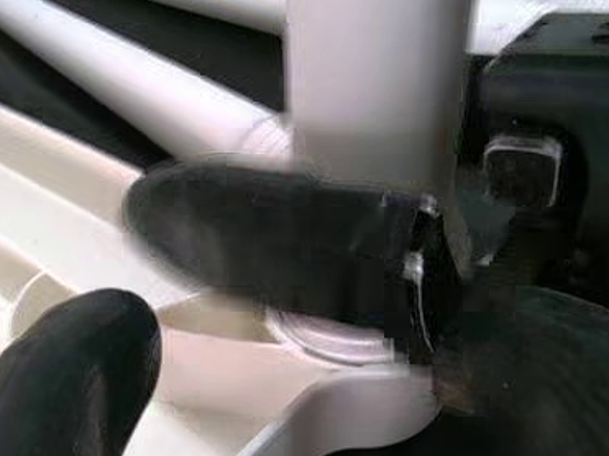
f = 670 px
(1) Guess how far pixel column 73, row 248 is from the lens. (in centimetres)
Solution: 20.4 cm
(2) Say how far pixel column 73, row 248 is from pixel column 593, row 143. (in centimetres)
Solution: 15.2 cm
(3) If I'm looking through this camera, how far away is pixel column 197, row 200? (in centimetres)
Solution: 11.4 cm
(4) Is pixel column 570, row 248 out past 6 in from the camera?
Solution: no
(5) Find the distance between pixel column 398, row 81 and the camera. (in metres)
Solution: 0.116 m
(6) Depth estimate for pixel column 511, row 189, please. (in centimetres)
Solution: 11.8 cm
